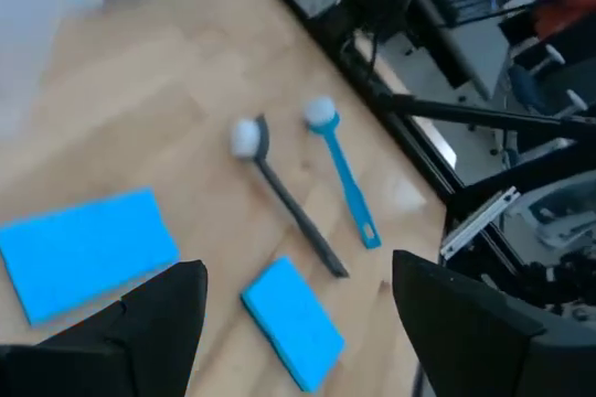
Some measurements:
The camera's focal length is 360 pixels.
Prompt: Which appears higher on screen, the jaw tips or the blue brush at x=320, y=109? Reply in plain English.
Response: The blue brush at x=320, y=109 is higher in the 2D image.

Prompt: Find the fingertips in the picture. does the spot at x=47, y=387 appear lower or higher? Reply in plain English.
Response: In the picture, the spot at x=47, y=387 appears lower than the fingertips.

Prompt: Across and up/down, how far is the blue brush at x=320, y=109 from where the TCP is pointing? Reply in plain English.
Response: To center the blue brush at x=320, y=109 on the tool axis, the gripper moves 59 mm right and 13 mm up.

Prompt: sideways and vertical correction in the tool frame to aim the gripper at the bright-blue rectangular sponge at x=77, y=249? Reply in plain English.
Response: Aligning the claw with the bright-blue rectangular sponge at x=77, y=249 in the gripper frame takes 133 mm left and 54 mm down.

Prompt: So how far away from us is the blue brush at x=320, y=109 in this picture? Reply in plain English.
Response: The range from the camera to the blue brush at x=320, y=109 is 437 mm.

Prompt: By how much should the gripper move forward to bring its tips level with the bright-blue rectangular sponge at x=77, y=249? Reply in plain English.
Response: Counting only the direction the gripper points, the bright-blue rectangular sponge at x=77, y=249 is ahead of the jaw tips by 112 mm.

